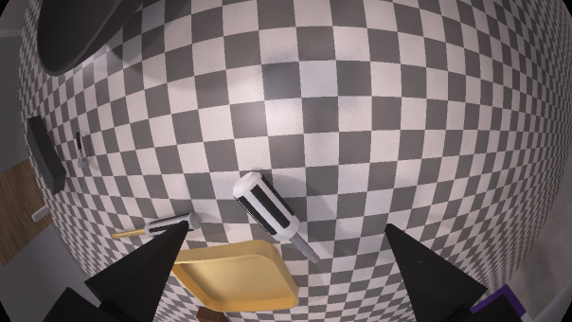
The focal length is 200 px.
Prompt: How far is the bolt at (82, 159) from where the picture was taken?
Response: 4.5 in

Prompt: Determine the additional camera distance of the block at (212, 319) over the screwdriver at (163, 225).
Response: 1.8 in

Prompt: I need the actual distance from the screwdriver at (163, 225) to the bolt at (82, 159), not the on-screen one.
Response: 4.3 in

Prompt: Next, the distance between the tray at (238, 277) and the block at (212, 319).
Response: 3.8 in

